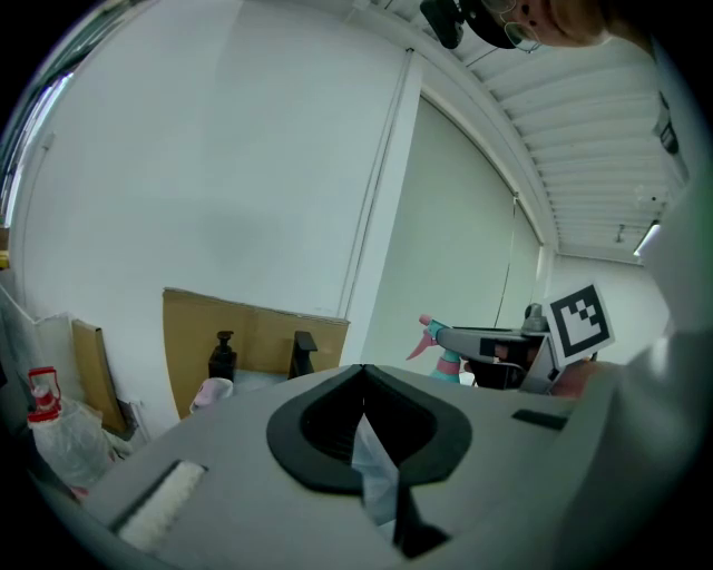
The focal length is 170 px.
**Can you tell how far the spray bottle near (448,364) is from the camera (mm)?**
Approx. 193mm.

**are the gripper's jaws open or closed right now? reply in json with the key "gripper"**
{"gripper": "closed"}

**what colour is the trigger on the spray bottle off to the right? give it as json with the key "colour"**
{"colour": "pink"}

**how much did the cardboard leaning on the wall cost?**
i can't tell what it cost from a photo.

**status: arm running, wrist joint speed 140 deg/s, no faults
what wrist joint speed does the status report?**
the status reports a wrist joint speed of 140 deg/s.

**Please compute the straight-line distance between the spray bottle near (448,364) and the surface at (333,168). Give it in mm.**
Approx. 624mm.

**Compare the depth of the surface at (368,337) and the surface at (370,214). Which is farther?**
The surface at (368,337).

